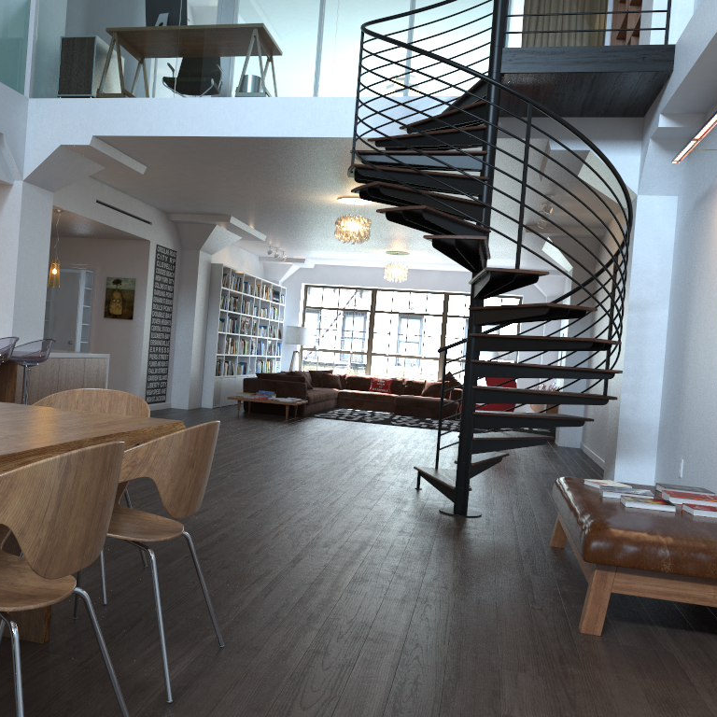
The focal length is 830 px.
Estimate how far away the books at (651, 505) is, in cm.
405.6
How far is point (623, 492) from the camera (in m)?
4.307
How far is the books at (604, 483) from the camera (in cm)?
464.9
